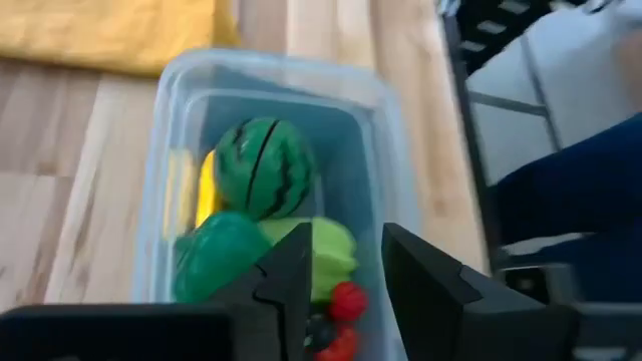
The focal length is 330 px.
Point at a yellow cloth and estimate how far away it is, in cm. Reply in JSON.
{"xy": [121, 35], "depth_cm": 23.1}
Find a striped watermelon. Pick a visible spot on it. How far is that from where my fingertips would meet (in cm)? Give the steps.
Where the fingertips would meet: at (353, 240), depth: about 11.0 cm
Striped watermelon: at (264, 170), depth: about 17.4 cm
Ahead = object depth - fingertip depth = 17.4 - 11.0 = 6.4 cm
Right of the fingertips: about -4.2 cm
Down from the fingertips: about -2.6 cm
Straight-line distance = sqrt(ahead^2 + right^2 + down^2) = sqrt(6.4^2 + (-4.2)^2 + (-2.6)^2) = 8.1 cm
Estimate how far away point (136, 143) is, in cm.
22.0
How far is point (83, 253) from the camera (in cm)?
19.0
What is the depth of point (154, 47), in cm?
23.5
